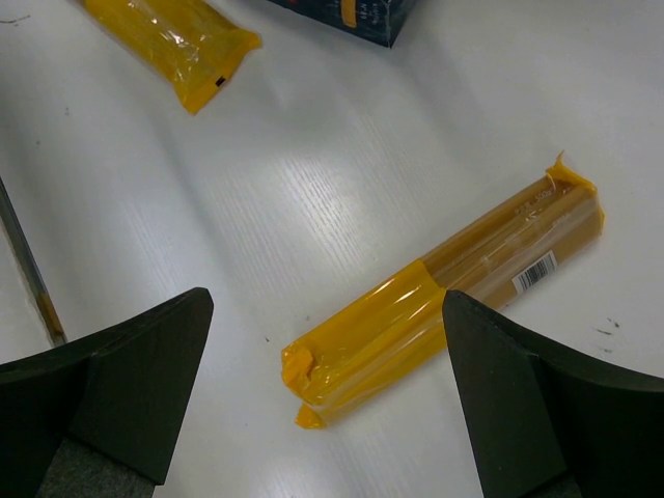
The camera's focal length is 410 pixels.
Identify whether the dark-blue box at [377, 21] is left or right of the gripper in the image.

right

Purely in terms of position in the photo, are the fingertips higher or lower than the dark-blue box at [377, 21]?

lower

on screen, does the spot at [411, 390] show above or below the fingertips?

below

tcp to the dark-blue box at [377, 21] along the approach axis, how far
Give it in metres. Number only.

0.289

